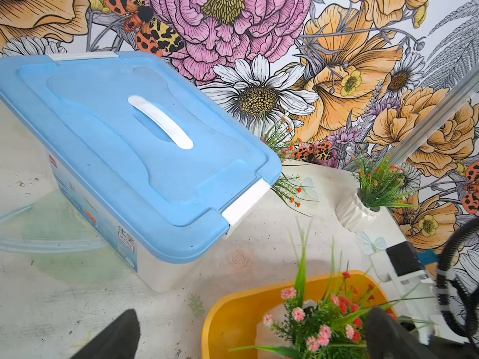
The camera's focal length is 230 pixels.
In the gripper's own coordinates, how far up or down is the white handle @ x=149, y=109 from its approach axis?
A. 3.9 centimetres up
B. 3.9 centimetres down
A.
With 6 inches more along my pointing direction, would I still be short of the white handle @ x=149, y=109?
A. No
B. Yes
B.
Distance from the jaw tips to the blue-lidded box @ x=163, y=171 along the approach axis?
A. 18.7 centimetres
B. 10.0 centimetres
A.
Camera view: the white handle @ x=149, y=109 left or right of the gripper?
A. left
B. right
A.
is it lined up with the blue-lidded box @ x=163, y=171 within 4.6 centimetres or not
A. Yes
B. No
B.
